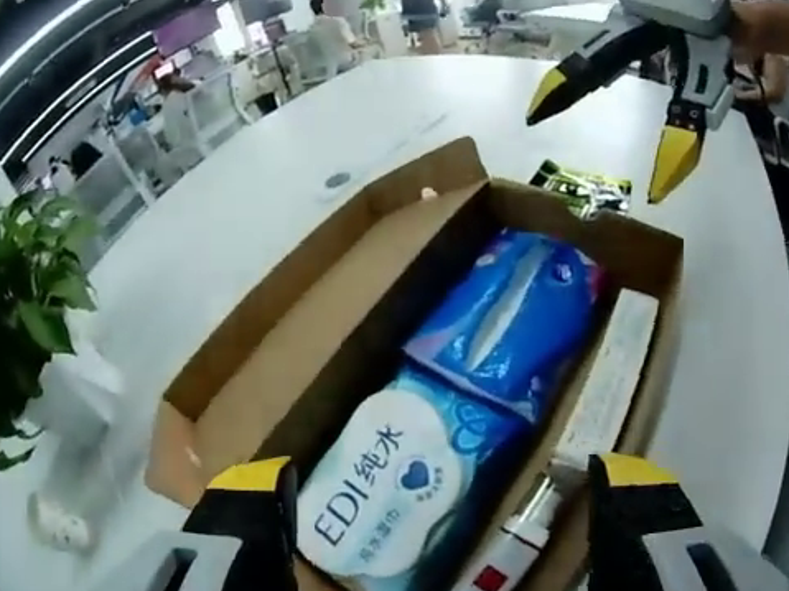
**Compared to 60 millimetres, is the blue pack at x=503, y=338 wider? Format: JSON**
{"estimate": true}

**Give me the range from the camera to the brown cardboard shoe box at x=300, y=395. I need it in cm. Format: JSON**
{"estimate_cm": 16.8}

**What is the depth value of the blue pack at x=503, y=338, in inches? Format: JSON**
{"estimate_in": 8.1}

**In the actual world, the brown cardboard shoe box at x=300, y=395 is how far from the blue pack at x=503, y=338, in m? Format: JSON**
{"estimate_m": 0.120}

